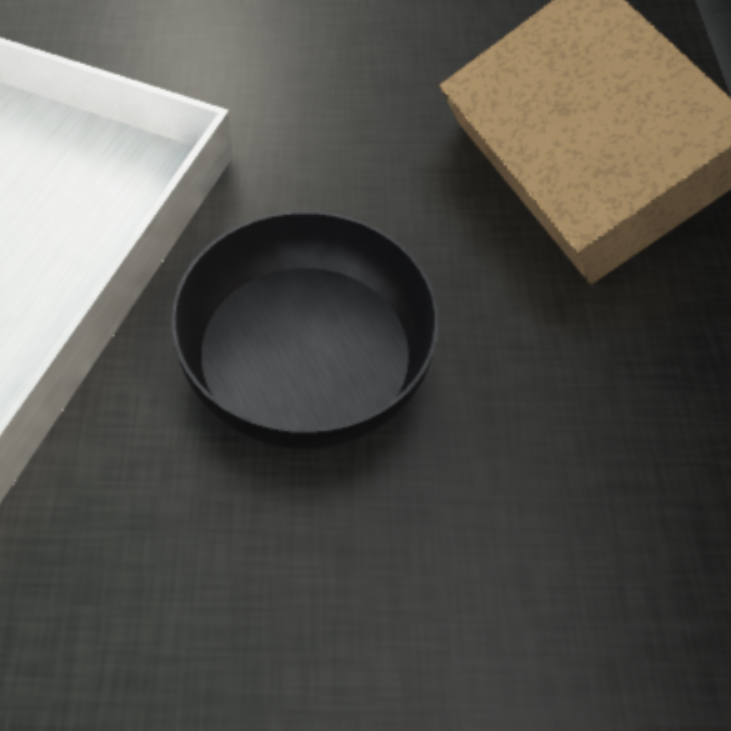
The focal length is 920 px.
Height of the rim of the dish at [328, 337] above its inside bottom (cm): 3.3
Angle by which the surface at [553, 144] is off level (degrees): 27
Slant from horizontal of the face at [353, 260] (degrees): 65
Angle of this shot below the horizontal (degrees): 59
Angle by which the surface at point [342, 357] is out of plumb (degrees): 90
